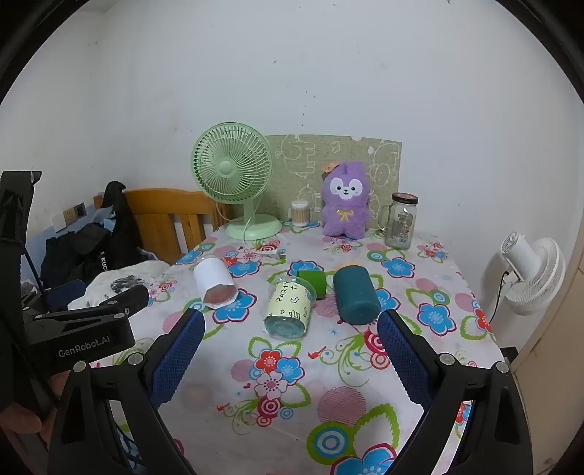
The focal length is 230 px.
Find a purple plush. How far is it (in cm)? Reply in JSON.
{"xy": [345, 187], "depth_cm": 59.8}
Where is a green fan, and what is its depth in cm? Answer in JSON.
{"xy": [232, 155], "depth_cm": 49.6}
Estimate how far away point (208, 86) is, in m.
0.60
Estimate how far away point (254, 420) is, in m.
0.20
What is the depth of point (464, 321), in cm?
30.7
